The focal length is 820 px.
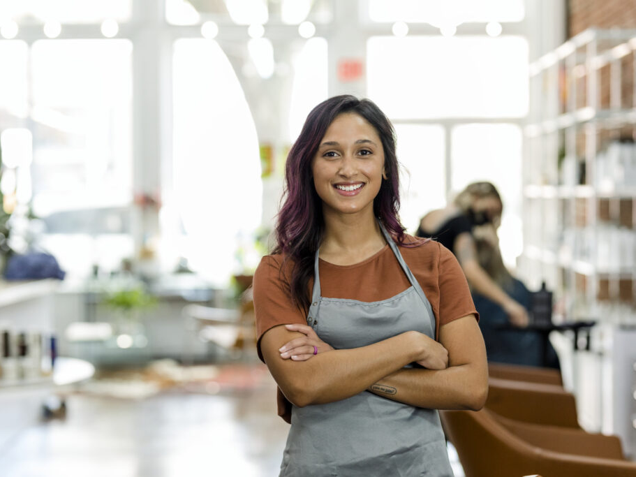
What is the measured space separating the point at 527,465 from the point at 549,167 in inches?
211

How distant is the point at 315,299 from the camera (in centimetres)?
180

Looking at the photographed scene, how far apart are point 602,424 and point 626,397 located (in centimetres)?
32

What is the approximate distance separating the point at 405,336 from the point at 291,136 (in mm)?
7293

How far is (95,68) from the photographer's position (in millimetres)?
8905

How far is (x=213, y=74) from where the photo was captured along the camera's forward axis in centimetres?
894

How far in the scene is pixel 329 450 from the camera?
1.73 m

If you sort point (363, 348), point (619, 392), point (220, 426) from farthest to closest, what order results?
point (220, 426) → point (619, 392) → point (363, 348)

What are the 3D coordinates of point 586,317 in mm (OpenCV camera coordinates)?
(1815, 534, 5567)

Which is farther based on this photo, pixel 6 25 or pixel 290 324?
pixel 6 25

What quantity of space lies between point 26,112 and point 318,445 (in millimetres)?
8003

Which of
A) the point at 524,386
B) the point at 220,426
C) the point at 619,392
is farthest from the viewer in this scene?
the point at 220,426

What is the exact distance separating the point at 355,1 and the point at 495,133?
207 cm

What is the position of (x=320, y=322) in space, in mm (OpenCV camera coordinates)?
(5, 182, 1790)

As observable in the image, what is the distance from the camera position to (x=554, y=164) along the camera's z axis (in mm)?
7372

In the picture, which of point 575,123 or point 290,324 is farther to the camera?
point 575,123

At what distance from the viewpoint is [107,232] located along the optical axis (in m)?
8.91

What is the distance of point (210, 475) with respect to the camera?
15.6 feet

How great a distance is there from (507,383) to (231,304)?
4.92m

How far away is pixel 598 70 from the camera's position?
6.59 meters

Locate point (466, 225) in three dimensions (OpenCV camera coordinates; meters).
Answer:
(0.79, -0.07, 4.36)

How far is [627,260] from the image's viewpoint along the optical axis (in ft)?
17.4

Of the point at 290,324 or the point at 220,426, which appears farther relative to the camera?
the point at 220,426
